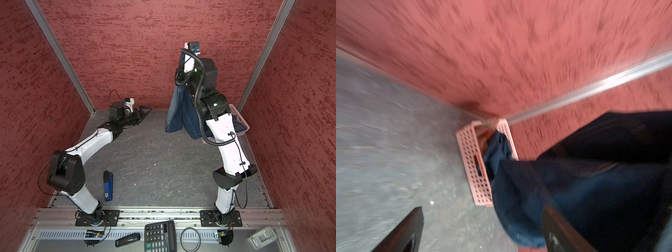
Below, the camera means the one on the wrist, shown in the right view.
For the fingers to line up with the pink basket at pixel column 469, row 159, the hand should shift 0.038 metres to the left.
In the pointing direction, the distance still to close between the jaws and the pink basket at pixel column 469, row 159 is 0.329 metres.
